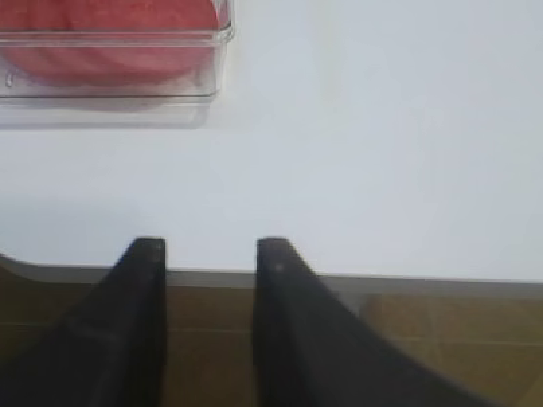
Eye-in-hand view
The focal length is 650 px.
(1) How far away does the spot at pixel (233, 97) sit from the point where this was shot in centimeters? Number only.
Solution: 33.4
(2) Please tell me whether the spot at pixel (465, 157) or the spot at pixel (535, 14) is farther from the camera.
Solution: spot at pixel (535, 14)
(3) How far from the camera would you say the spot at pixel (448, 270) is in centimeters? Number only.
Solution: 29.4
(4) Please report the distance between the lens and the spot at pixel (300, 335). In centimeters, please. Number only.
Solution: 8.4
(5) Give the depth of the spot at pixel (417, 116) relative to the camera. In centimeters, please. Number only.
Solution: 33.7
(6) Estimate the true distance between the spot at pixel (300, 335) and the spot at pixel (535, 14). In centimeters, please. Number only.
Solution: 35.2
(7) How far is the spot at pixel (465, 157) located from the spot at pixel (417, 116) in centimeters? Number only.
Solution: 3.2
